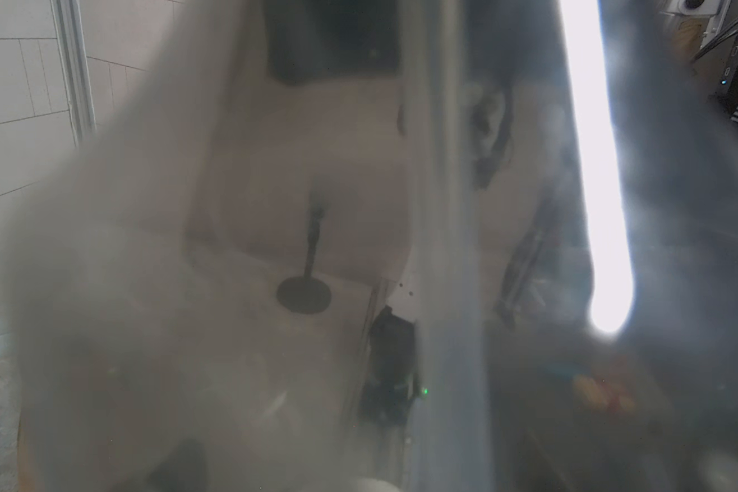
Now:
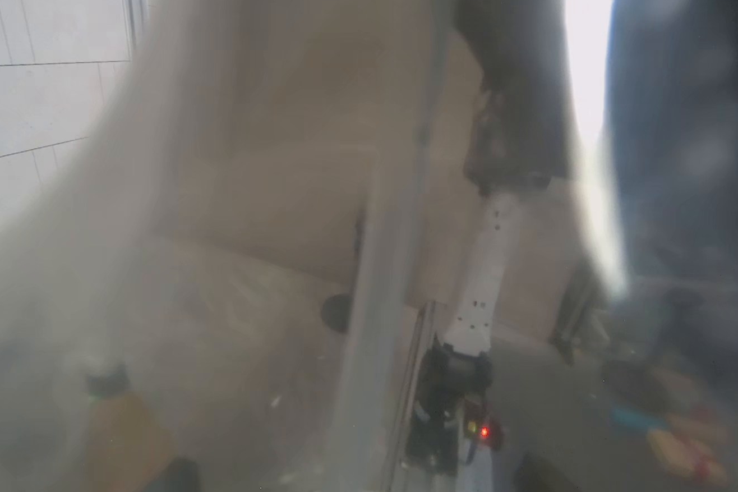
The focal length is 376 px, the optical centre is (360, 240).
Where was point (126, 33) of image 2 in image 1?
[51, 8]
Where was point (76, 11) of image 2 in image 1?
out of view
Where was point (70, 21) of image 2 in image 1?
out of view
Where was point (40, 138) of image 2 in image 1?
out of view
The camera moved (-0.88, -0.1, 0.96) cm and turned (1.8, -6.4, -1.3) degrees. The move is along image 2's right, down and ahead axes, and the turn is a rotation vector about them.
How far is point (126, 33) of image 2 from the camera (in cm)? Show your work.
Match in image 1: (51, 8)
Lens distortion: small, but non-square pixels can throw off triangulation
Depth by eye: about 75.3 cm
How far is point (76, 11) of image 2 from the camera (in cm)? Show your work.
Match in image 1: out of view, so can't triangulate
Depth by eye: about 65.5 cm
